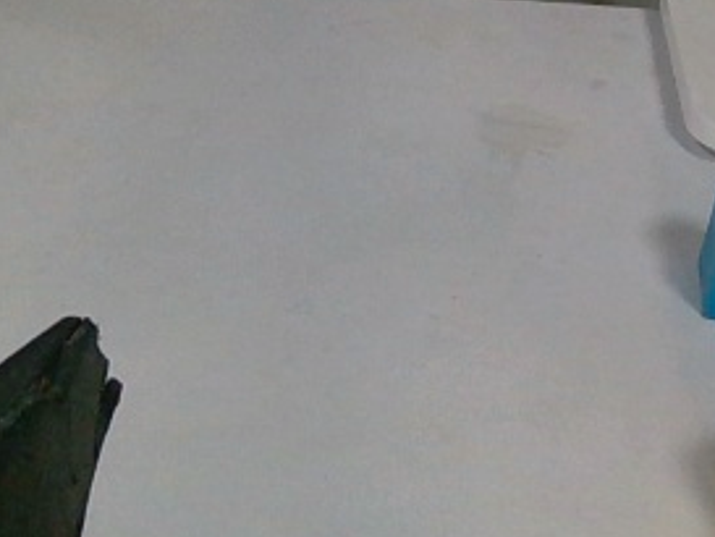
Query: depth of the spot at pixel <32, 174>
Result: 0.435 m.
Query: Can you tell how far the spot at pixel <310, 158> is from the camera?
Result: 0.446 m.
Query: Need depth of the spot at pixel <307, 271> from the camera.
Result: 0.389 m.
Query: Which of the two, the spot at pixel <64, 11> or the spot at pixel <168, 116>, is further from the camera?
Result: The spot at pixel <64, 11>.
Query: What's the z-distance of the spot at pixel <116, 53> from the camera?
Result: 0.516 m.
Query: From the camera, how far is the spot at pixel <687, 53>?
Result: 0.488 m.
